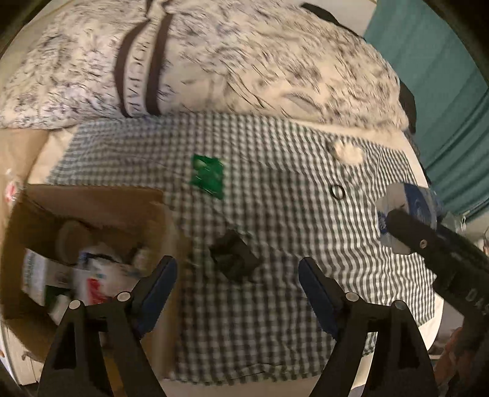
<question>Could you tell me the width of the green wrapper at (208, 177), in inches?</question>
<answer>Somewhere near 2.3 inches.</answer>
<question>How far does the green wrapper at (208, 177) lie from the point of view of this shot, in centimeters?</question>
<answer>33.2 centimeters or so.</answer>
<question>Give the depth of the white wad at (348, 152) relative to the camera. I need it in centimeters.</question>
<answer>Roughly 36.6 centimeters.</answer>
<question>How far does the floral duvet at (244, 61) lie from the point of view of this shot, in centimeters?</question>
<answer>Roughly 32.9 centimeters from the viewpoint.</answer>
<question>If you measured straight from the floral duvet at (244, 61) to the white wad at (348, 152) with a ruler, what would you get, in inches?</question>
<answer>roughly 12.5 inches</answer>
